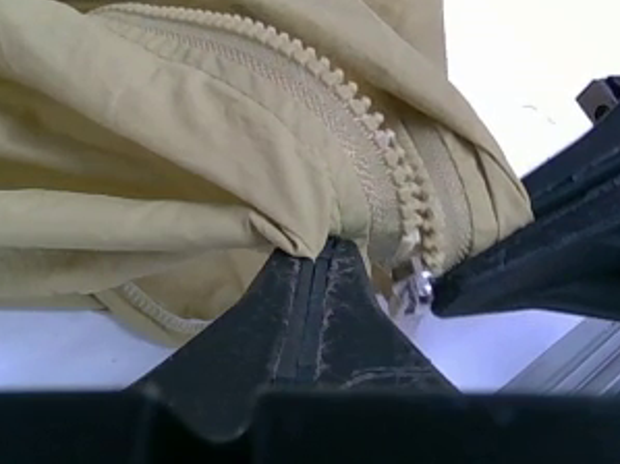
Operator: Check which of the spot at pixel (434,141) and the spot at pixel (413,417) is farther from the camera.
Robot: I think the spot at pixel (434,141).
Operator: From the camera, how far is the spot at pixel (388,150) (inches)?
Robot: Roughly 6.0 in from the viewpoint.
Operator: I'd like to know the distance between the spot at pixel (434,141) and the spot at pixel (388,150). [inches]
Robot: Estimated: 0.4 in.
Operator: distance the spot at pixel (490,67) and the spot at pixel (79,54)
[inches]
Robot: Straight line: 14.3 in.
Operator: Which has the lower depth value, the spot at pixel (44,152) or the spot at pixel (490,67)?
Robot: The spot at pixel (44,152), by the look of it.
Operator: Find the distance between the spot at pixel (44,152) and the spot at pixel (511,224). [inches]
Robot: About 4.2 in, straight-line.
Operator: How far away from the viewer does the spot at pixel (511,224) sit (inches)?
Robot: Roughly 6.5 in.
